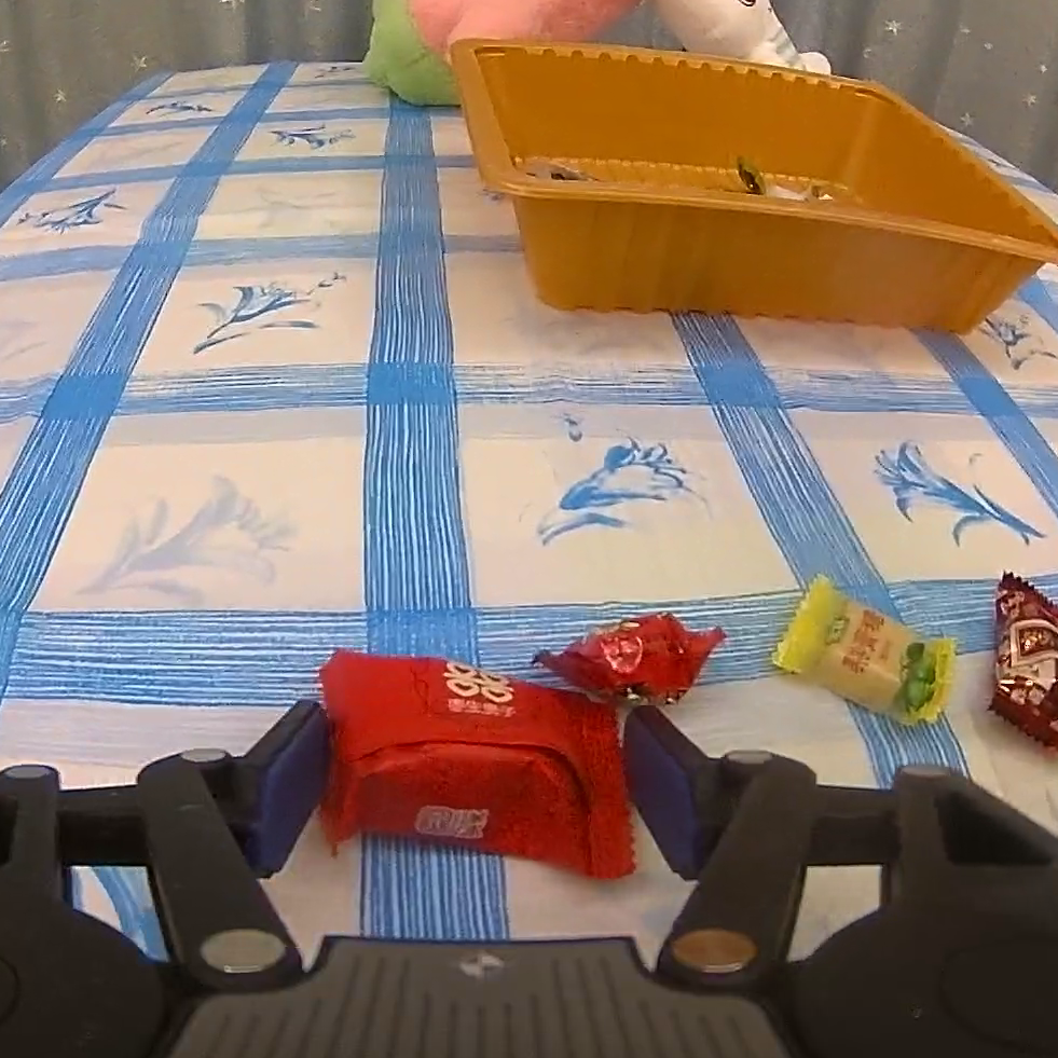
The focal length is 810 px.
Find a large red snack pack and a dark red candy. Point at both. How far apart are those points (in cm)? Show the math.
Large red snack pack: pixel (469, 760), depth ≈ 13.9 cm
Dark red candy: pixel (1035, 669), depth ≈ 16.8 cm
Gap in the image plane ≈ 14.4 cm
Depth gap = 16.8 - 13.9 = 2.9 cm
Distance = √(gap in the image plane² + depth gap²) = √(14.4² + 2.9²) = 14.7 cm
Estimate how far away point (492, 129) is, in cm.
27.5
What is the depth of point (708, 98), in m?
0.392
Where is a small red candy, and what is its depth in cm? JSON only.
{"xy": [631, 658], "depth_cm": 16.3}
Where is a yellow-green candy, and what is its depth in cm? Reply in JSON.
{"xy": [868, 658], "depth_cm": 17.5}
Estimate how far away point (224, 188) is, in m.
0.380
